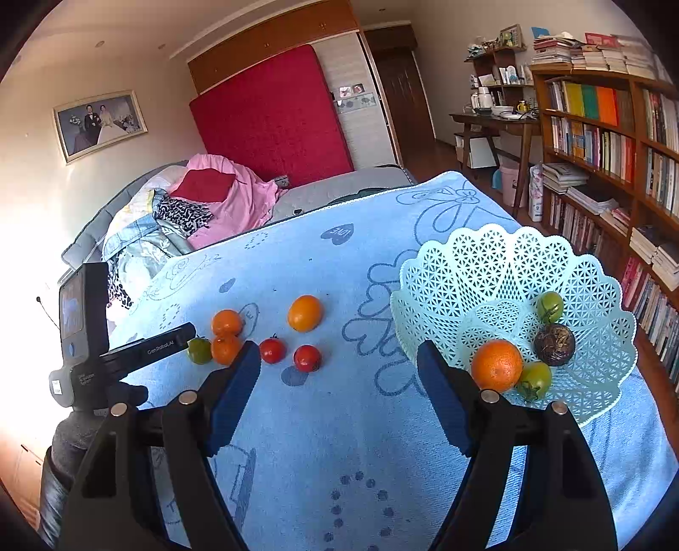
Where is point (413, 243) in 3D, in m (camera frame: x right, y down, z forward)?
(0.109, -0.048, 0.354)

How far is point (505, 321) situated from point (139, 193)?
7.103 feet

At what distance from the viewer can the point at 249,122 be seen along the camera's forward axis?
2.668 m

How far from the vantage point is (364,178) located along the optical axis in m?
1.941

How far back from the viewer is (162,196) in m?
1.384

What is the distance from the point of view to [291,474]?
0.527ft

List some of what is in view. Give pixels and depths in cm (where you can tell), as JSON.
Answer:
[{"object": "pale green lattice basket", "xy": [593, 271]}, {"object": "big orange", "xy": [496, 365], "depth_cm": 14.3}, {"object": "blue towel-covered bench", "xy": [339, 445], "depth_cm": 17.3}, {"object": "green tomato", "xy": [536, 379], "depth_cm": 13.0}, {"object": "dark wrinkled round fruit", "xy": [554, 344], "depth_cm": 14.6}]

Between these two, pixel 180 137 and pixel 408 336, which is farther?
pixel 180 137

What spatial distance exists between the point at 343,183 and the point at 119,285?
1.692 metres

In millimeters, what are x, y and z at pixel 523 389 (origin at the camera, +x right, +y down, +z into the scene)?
(130, 78, 135)

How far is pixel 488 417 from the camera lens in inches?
2.47

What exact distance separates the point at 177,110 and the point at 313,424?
11.979ft

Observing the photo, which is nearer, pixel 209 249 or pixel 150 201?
pixel 209 249

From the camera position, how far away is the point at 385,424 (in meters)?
0.176

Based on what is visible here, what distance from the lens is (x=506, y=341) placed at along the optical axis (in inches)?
6.10

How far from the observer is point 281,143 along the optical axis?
2769 millimetres

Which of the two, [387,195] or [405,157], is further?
[405,157]

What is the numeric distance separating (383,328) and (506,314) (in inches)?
4.91
